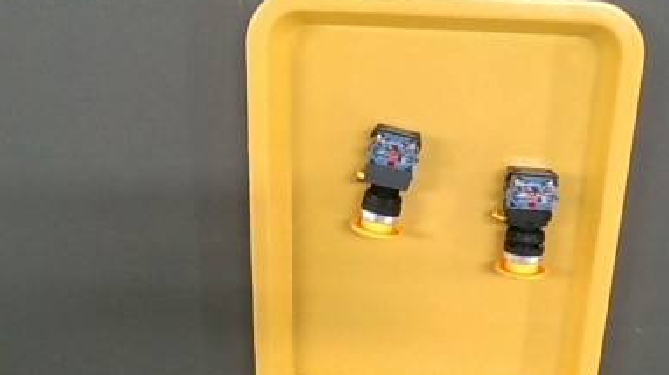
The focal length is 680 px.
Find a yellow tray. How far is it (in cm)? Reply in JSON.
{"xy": [405, 337], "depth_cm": 54.7}
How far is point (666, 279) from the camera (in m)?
0.521
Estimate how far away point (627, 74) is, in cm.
45.4
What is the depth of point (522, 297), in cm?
53.0
